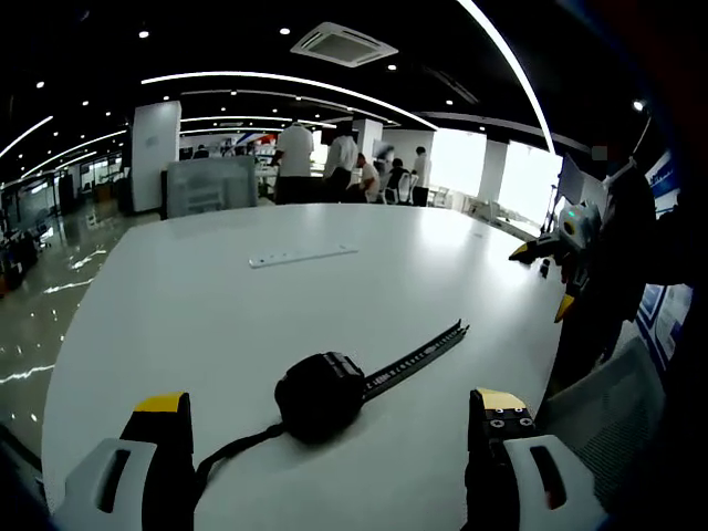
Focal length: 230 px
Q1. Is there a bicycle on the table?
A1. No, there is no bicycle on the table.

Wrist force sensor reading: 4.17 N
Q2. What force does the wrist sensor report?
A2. The wrist sensor reports a force of 4.17 N.

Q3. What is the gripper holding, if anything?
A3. Nothing

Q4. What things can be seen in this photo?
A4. White table, black tape measure, white strip, chairs, people, ceiling lights, gripper fingers

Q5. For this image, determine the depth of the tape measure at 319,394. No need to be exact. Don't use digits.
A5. Eighteen centimetres

